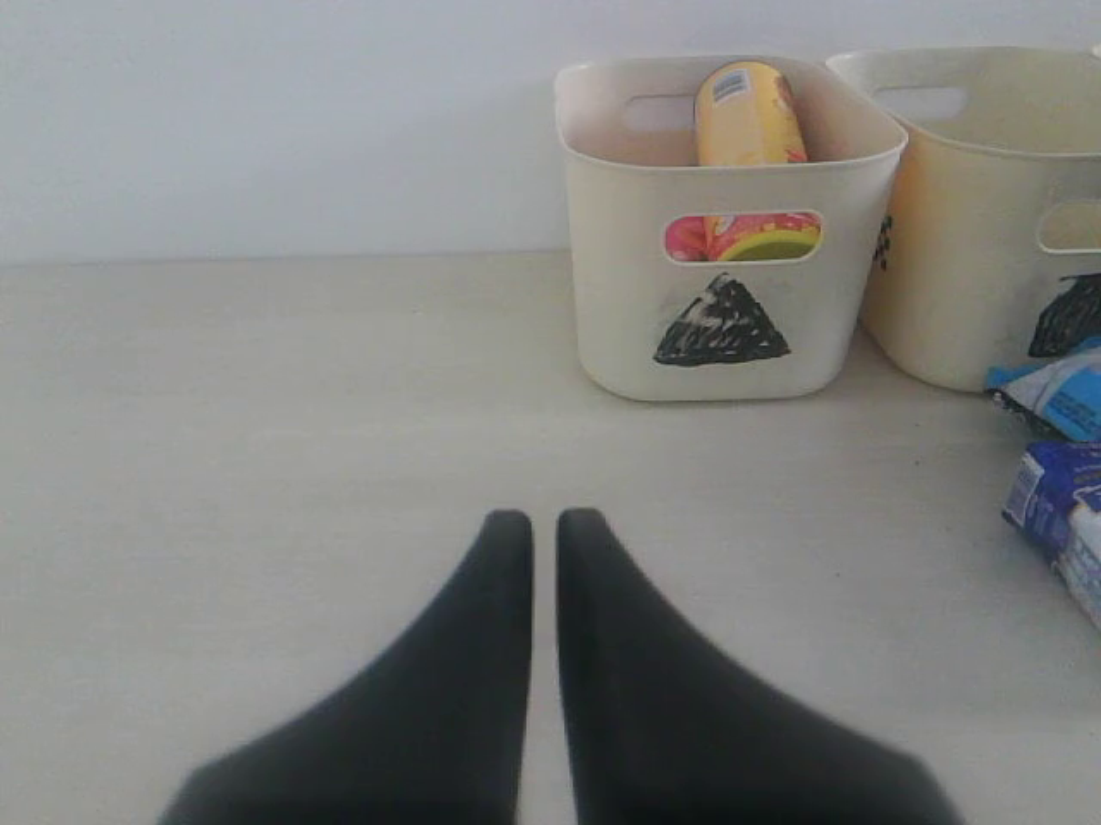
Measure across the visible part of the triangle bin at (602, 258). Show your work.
True size ≈ 15.9 cm
Opposite edges: (570, 229), (878, 229)
Apparent size = 878 − 570 = 308 px
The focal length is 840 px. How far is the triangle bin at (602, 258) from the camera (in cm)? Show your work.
Depth = focal length × true size ÷ apparent size = 840 × 15.9 ÷ 308 = 43.4 cm
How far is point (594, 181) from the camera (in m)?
0.42
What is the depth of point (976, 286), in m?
0.45
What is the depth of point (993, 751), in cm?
30.8
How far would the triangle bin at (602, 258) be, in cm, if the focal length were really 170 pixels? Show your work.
Depth = focal length × true size ÷ apparent size = 170 × 15.9 ÷ 308 = 8.8 cm
